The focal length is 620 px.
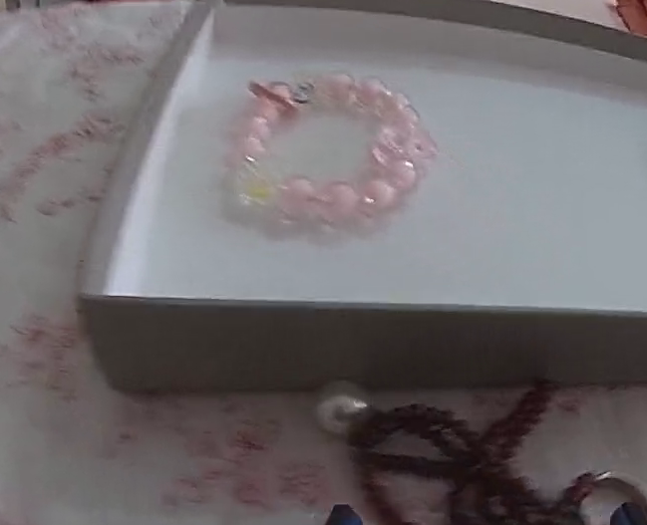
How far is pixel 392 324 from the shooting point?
0.133 m

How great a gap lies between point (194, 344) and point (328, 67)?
181 millimetres

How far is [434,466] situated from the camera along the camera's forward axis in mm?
137

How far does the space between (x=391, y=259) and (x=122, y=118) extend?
0.445 ft

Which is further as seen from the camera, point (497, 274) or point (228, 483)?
point (497, 274)

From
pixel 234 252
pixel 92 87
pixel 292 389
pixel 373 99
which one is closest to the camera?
pixel 292 389

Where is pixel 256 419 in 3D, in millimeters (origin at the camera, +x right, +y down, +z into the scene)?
(-17, 38, 149)

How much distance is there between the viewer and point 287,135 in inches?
9.08

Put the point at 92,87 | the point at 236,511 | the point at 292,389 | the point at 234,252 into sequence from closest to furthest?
the point at 236,511
the point at 292,389
the point at 234,252
the point at 92,87

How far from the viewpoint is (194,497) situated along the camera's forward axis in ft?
0.436

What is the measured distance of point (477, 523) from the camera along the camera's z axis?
12.7 centimetres

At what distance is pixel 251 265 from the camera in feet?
0.605

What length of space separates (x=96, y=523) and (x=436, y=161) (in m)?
0.171

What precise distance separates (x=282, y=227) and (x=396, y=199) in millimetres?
40

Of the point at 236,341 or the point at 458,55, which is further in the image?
the point at 458,55

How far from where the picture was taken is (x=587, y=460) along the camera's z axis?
143 mm

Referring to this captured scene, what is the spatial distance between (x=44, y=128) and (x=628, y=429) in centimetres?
24.8

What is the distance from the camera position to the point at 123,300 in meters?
0.127

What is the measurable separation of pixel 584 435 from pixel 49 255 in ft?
0.565

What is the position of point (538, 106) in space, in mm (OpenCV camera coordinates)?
(98, -77, 273)

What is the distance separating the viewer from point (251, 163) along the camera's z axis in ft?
0.687

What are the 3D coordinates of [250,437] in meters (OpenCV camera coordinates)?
(-0.019, 0.042, 0.145)

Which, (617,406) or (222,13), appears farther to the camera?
(222,13)
